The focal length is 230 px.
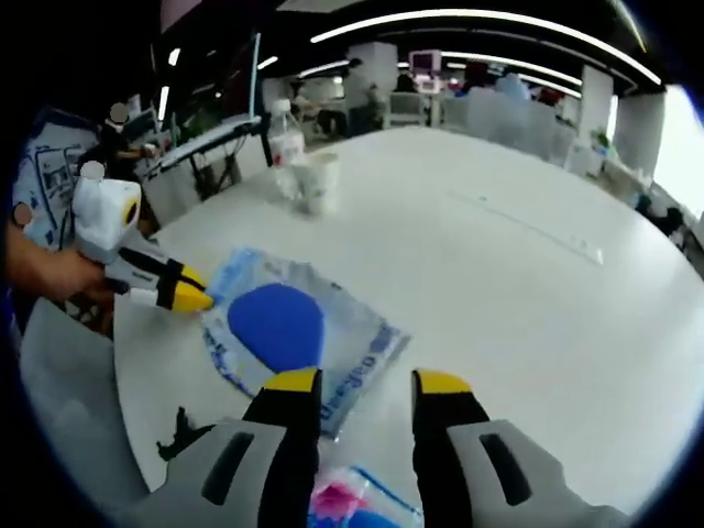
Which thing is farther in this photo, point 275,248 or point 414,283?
point 275,248

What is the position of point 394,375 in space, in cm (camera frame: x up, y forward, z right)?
(-8.2, 16.2, 2.4)

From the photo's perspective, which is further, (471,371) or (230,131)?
(230,131)

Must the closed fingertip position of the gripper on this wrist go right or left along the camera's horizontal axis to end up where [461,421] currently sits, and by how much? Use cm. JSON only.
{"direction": "right", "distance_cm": 2.3}

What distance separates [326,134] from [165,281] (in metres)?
4.385

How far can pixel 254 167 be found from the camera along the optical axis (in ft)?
5.440

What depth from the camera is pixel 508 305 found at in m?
0.197

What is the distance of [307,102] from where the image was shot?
3.293 m

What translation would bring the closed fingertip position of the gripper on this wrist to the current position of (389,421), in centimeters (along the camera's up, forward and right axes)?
(-5.2, 0.8, 0.8)

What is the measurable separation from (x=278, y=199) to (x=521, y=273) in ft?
1.325

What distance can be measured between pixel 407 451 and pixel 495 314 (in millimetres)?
144

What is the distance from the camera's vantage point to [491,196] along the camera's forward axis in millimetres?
361

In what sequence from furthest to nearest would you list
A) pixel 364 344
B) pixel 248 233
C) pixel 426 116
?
pixel 426 116 > pixel 248 233 > pixel 364 344

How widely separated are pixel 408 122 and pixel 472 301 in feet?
9.079

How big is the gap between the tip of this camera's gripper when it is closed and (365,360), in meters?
0.036

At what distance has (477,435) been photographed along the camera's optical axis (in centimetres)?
5.2

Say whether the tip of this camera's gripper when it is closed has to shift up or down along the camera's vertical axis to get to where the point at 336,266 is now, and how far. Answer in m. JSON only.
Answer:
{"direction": "up", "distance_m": 0.056}

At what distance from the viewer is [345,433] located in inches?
5.16

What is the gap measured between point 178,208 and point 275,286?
1.766 metres

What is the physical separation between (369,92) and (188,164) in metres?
2.693

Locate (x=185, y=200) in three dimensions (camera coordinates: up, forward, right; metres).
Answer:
(0.502, 1.322, -1.327)

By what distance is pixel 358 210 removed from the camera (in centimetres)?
34.0

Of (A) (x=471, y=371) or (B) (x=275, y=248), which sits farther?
(B) (x=275, y=248)

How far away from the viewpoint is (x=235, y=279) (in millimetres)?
233

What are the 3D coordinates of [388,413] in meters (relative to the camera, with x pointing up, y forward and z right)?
(-0.102, 0.141, 0.018)

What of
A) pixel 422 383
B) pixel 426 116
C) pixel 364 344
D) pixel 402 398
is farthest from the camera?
pixel 426 116

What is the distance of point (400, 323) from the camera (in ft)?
0.643
